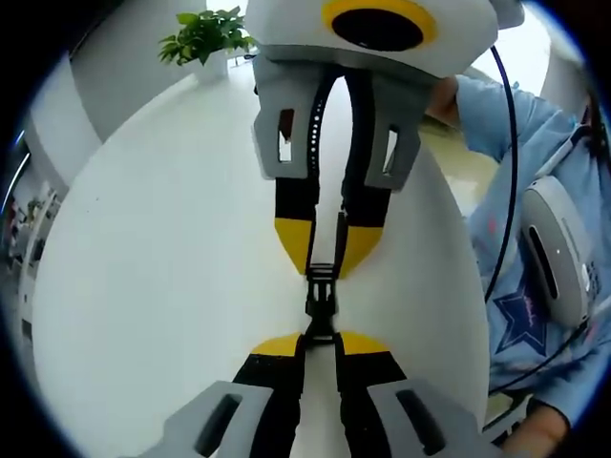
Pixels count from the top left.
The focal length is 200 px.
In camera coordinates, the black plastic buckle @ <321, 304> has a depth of 0.134 meters.
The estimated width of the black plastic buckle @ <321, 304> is 0.021 meters.
